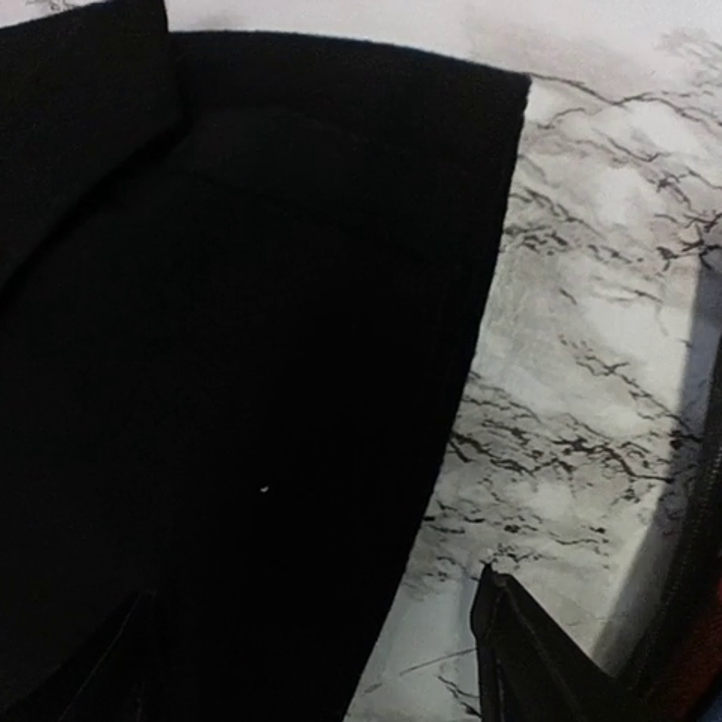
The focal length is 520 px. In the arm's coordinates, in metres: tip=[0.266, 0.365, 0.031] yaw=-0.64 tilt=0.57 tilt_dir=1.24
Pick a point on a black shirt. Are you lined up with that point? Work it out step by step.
Black shirt: at (167, 346)
Where the gripper would land: (319, 597)
Offset right in the image: about -0.028 m
Offset up in the image: about 0.055 m
Image right, in the arm's axes = (cos(yaw), sin(yaw)) = (cos(-0.64), sin(-0.64)) = (0.802, -0.597)
Image up, in the arm's axes = (-sin(yaw), cos(yaw)) = (0.597, 0.802)
Move = offset right * image right + offset up * image up = -0.028 * (0.802, -0.597) + 0.055 * (0.597, 0.802) = (0.010, 0.061) m
Target = tip + move = (0.266, 0.365) + (0.010, 0.061) = (0.276, 0.426) m
Length of the move = sqrt(0.010^2 + 0.061^2) = 0.062 m
Lined up (within 0.02 m)? 0.062 >= 0.02, so no
